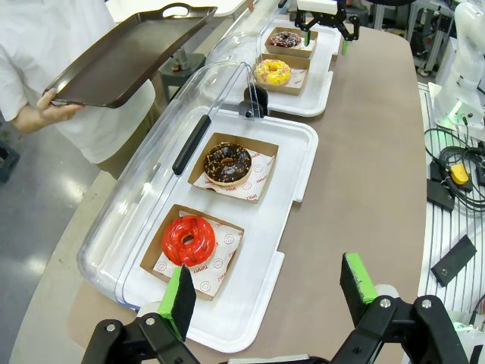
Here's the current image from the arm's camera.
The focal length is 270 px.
Input: To be placed on the chocolate donut near x=228, y=161, does the dark serving tray near x=111, y=70 have to go down or up in the frame?
Output: down
Input: Moving the dark serving tray near x=111, y=70 toward the yellow sprinkled donut near x=271, y=71: is that a move to the left or to the right in this view?
Output: right
Input: i need to know: does the red glazed donut near x=194, y=253 go farther from the camera or closer to the camera when it's moved to the yellow sprinkled donut near x=271, y=71?
Output: farther
Input: Relative position in the image: is the red glazed donut near x=194, y=253 right or left of the yellow sprinkled donut near x=271, y=71?
Output: left
